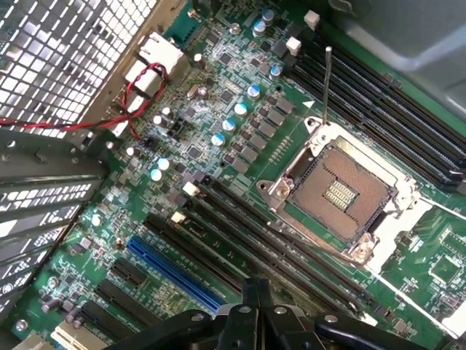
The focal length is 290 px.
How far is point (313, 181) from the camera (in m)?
0.203
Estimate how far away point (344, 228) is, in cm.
20.3
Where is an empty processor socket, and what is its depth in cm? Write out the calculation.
Pixel: (342, 194)
Endpoints: (307, 169), (373, 217)
Apparent size = sqrt((373 - 307)^2 + (217 - 169)^2) = 82 px
Real size: about 5.8 cm
Distance = focal length * real size / apparent size = 290 * 5.8 / 82 = 20.5 cm
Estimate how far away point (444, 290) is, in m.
0.202
